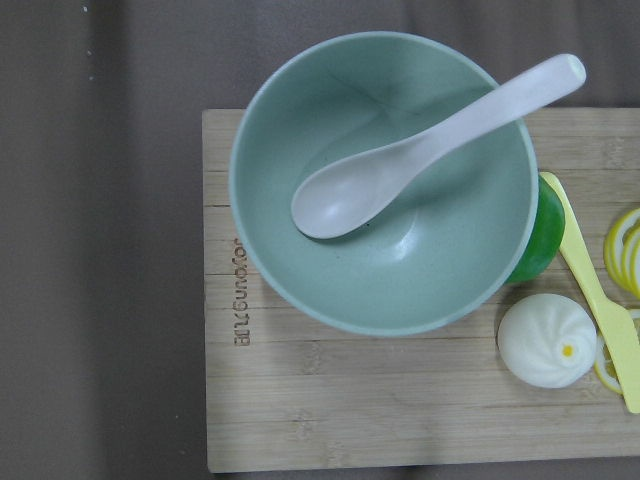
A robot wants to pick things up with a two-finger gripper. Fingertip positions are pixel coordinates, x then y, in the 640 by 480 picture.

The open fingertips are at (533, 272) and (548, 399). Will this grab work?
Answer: Yes

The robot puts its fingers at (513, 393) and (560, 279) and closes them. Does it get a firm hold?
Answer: Yes

